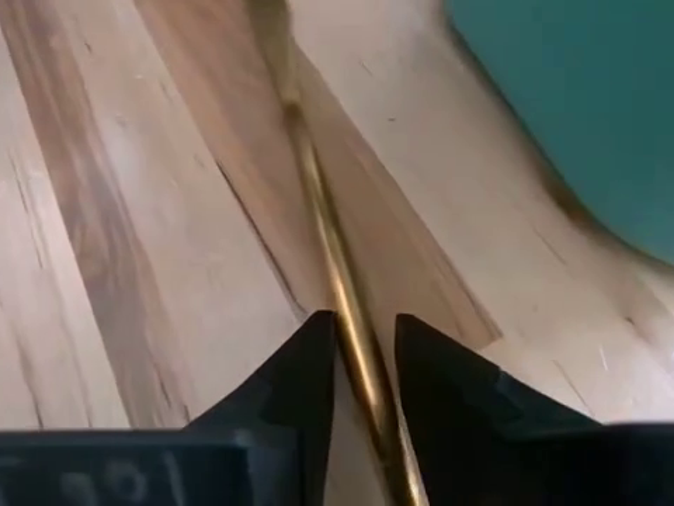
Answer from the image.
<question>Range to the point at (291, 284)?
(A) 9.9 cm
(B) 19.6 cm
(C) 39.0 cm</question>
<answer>A</answer>
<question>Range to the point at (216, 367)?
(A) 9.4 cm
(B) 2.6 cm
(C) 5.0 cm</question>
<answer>A</answer>
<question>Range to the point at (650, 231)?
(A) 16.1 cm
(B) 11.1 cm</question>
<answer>B</answer>
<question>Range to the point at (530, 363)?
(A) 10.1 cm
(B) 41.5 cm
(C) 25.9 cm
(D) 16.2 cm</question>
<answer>A</answer>
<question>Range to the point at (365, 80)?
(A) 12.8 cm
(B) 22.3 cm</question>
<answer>A</answer>
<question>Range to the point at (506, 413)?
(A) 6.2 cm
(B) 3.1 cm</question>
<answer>A</answer>
